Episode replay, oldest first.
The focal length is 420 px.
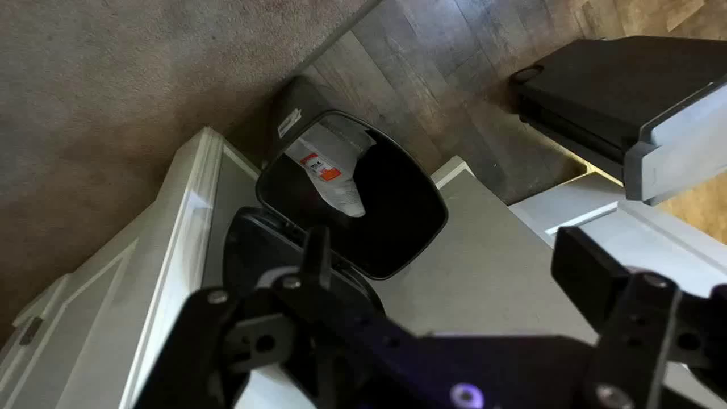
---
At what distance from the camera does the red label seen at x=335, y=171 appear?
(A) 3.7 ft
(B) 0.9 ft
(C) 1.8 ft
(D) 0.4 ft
A
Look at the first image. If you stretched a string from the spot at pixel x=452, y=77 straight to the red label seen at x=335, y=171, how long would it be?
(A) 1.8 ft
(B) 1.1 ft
A
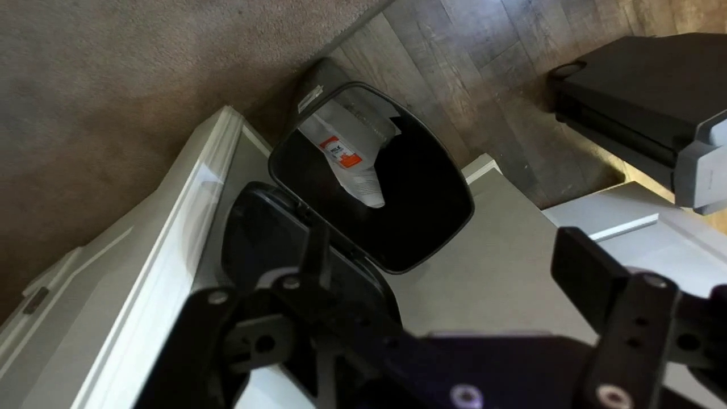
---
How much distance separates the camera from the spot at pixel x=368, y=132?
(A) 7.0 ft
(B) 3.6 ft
B
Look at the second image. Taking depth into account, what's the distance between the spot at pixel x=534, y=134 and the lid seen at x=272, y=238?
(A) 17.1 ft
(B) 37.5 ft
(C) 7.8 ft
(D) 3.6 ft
D
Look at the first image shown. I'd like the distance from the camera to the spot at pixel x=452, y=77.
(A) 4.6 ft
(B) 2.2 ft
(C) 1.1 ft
A
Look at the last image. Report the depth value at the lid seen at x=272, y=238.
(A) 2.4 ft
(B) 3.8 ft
A
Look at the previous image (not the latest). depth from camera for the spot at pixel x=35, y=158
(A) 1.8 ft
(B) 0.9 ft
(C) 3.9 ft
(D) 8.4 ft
C
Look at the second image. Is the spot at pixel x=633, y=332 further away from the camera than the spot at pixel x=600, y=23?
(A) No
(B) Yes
A
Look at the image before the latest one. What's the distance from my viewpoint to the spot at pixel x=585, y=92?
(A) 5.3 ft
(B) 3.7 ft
B
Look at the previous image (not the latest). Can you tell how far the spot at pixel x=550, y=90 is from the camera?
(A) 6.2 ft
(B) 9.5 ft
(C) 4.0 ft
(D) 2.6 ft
C
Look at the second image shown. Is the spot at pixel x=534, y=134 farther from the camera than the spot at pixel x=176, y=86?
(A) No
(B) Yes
B
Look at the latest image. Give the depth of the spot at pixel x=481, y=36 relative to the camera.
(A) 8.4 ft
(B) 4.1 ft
B
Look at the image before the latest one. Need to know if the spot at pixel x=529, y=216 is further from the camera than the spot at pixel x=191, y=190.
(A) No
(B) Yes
B
